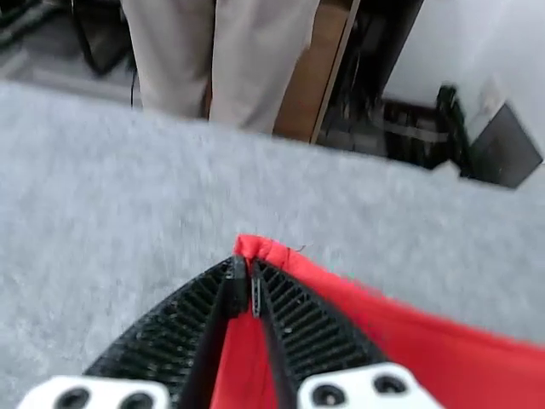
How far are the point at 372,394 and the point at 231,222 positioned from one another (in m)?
0.236

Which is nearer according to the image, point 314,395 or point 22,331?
point 314,395

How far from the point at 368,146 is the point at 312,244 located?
99.4 centimetres

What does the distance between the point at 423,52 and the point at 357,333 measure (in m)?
1.340

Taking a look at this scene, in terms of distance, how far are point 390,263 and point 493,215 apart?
0.103 metres

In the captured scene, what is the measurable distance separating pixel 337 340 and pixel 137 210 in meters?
0.244

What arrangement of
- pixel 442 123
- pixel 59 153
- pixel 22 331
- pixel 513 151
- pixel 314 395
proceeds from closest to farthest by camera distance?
pixel 314 395, pixel 22 331, pixel 59 153, pixel 513 151, pixel 442 123

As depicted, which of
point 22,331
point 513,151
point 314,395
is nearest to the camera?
point 314,395

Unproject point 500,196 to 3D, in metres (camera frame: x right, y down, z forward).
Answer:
(0.205, -0.003, 0.335)

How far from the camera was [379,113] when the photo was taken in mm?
1325

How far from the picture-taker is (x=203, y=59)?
0.655 m

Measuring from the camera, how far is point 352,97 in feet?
4.492

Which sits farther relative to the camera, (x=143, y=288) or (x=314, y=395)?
(x=143, y=288)

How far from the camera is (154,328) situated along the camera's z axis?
0.093 meters

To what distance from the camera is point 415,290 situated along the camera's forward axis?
0.284 metres

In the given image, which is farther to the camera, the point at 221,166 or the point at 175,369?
the point at 221,166

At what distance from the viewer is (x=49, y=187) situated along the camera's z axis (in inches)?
12.21

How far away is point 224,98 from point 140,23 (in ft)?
0.552

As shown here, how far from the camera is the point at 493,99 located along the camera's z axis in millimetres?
1070

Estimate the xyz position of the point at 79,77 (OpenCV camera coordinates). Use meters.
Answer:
(-0.631, -0.423, 1.346)

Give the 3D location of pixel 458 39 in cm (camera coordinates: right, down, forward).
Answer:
(60.4, -49.2, 119.7)

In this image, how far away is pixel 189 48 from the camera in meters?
0.624

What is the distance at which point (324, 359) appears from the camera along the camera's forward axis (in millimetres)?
84
